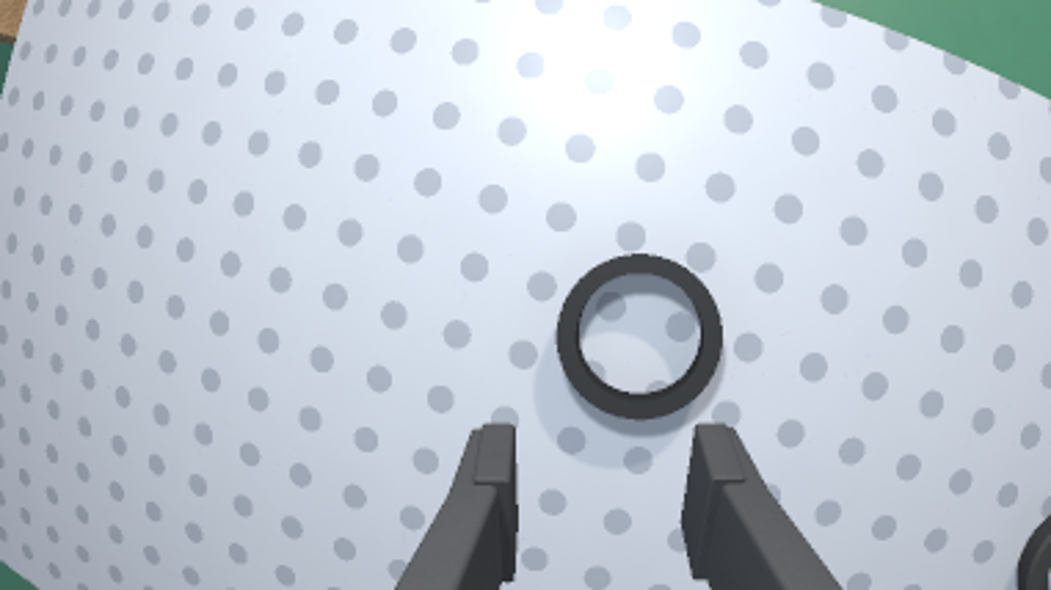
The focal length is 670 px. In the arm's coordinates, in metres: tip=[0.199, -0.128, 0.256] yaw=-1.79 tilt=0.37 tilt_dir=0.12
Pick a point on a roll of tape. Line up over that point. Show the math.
Roll of tape: at (652, 398)
Going straight down, the gripper lands at: (628, 327)
Gap right in the picture ≈ 0.015 m
Gap up in the picture ≈ -0.041 m
Picture right, in the arm's axes = (cos(yaw), sin(yaw)) = (cos(-1.79), sin(-1.79)) = (-0.217, -0.976)
Picture up, in the arm's axes = (-sin(yaw), cos(yaw)) = (0.976, -0.217)
Move = gap right * picture right + gap up * picture up = 0.015 * (-0.217, -0.976) + (-0.041) * (0.976, -0.217) = (-0.043, -0.006) m
Goal = tip + move = (0.199, -0.128) + (-0.043, -0.006) = (0.156, -0.134) m
Distance to move = sqrt((-0.043)^2 + (-0.006)^2) = 0.043 m
Lined up before moving (within 0.02 m)? 0.043 >= 0.02, so no
